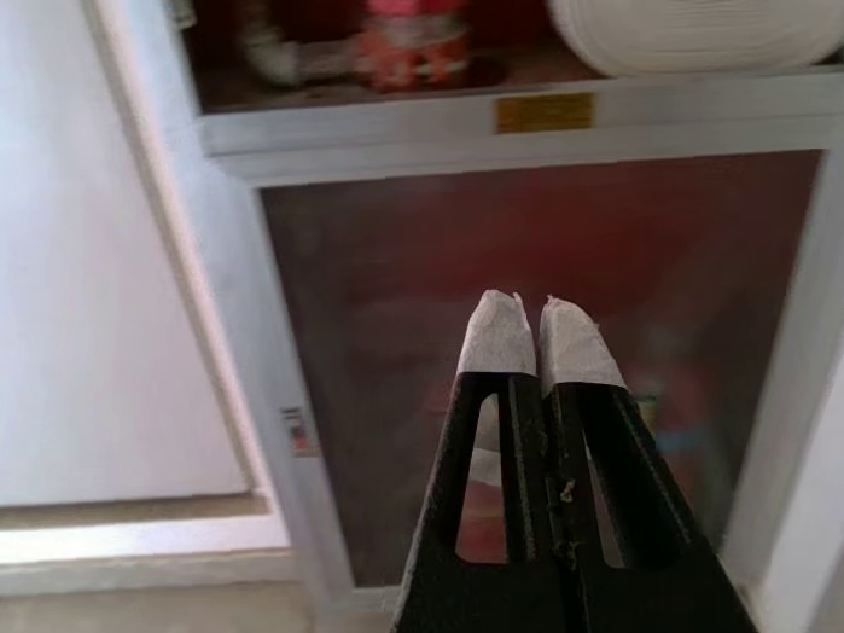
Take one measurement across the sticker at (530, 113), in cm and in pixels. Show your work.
Real span: about 9.0 cm
Edges: (495, 115), (594, 110)
Span in pixels = sqrt((594 - 495)^2 + (115 - 110)^2) = 99 px
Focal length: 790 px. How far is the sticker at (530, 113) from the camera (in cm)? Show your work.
Distance = focal length * real span / span in pixels = 790 * 9.0 / 99 = 71.8 cm
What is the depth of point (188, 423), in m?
1.242
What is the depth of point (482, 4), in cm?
74.6
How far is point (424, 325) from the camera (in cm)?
86.5
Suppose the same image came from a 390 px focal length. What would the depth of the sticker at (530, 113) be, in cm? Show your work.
Distance = focal length * real span / span in pixels = 390 * 9.0 / 99 = 35.5 cm
